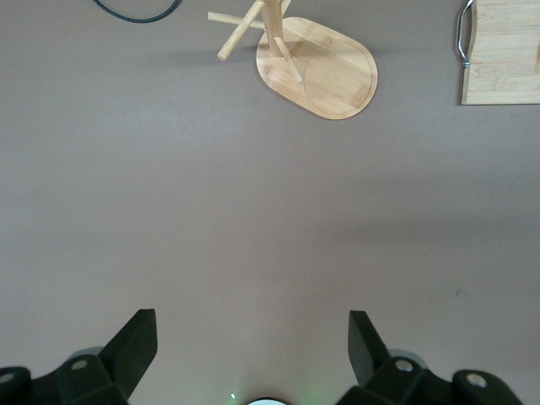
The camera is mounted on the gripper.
is pixel 508,288 closer than 43 inches to the camera
Yes or no? yes
Find the distance between pixel 319,343 and the camera. 26.8 inches
Work out how far pixel 38,101 is from the camera's viewpoint. 24.1 inches
Depth to pixel 299,243, please. 25.2 inches
What's the camera's distance to pixel 321,162? 24.0 inches
How far does pixel 27,223 lie from the point of view of this shot? 26.0 inches
Say whether pixel 419,283 is located less than 20 inches from the camera that shot this. Yes or no? no
